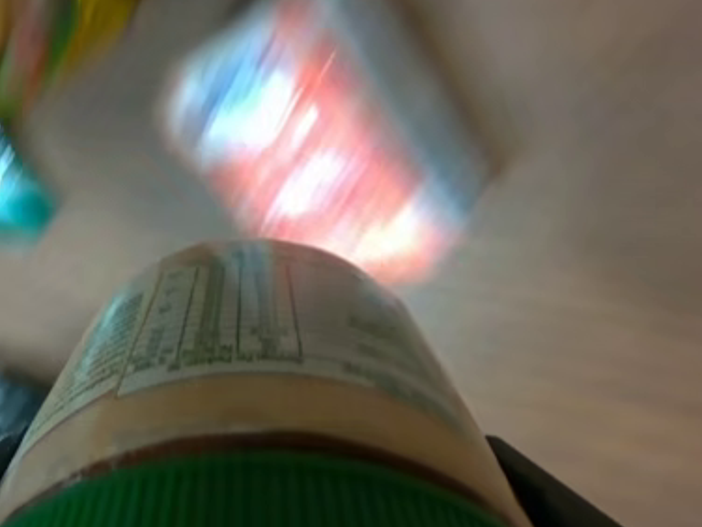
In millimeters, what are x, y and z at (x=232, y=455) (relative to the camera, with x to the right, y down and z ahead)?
(-12, 19, 60)

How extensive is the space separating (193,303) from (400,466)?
0.036 meters

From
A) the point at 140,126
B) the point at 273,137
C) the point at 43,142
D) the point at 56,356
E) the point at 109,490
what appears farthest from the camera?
the point at 56,356

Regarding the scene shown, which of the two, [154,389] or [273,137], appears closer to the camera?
[154,389]

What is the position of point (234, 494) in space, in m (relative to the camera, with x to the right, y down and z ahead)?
(-0.011, 0.022, 0.057)

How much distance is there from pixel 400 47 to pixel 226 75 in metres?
0.042

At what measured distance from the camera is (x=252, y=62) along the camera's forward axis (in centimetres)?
14.3

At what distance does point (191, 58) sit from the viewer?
0.170 m

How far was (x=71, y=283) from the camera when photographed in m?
0.295

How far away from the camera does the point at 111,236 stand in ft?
0.821

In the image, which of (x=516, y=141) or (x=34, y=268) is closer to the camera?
(x=516, y=141)

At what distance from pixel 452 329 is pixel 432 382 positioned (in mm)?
116

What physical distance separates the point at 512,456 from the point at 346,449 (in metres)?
0.036

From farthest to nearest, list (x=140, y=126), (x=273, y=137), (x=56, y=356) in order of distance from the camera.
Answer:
(x=56, y=356) > (x=140, y=126) > (x=273, y=137)

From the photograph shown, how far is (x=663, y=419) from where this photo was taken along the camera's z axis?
0.188 meters

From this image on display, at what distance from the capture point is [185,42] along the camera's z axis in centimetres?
16.8

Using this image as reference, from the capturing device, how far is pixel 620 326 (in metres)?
0.173

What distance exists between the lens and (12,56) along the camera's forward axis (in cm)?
14.0

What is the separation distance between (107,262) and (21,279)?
0.092 meters

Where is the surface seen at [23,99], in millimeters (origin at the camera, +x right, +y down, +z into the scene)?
(-88, -44, 151)

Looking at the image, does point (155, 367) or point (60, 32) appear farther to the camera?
point (60, 32)

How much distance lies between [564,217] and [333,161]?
0.059 metres

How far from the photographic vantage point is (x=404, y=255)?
16.1 centimetres
